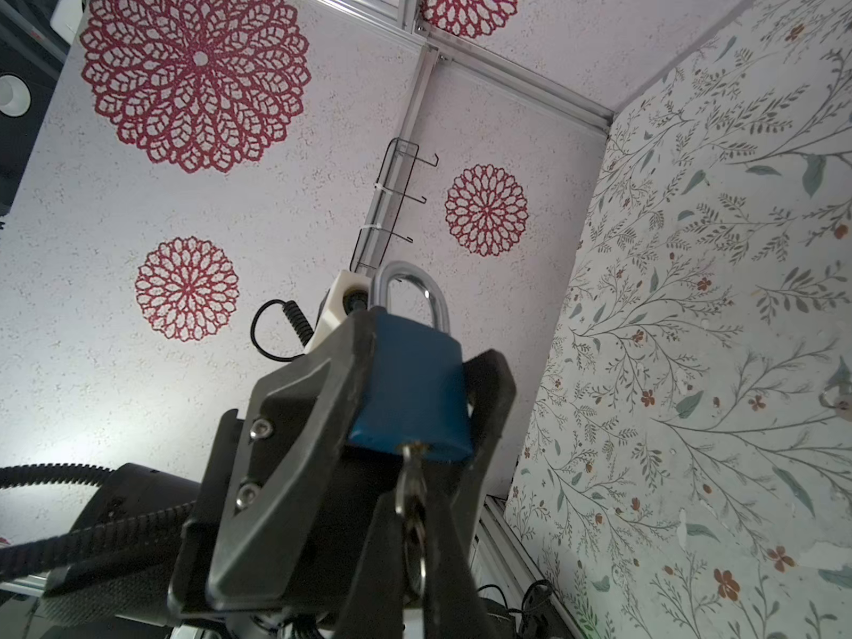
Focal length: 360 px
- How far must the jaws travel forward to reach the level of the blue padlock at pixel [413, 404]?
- 17 mm
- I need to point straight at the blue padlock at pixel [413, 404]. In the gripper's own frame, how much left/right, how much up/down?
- Right by 1 mm / up by 20 mm
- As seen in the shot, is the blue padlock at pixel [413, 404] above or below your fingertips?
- Above
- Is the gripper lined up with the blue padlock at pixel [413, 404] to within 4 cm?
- Yes
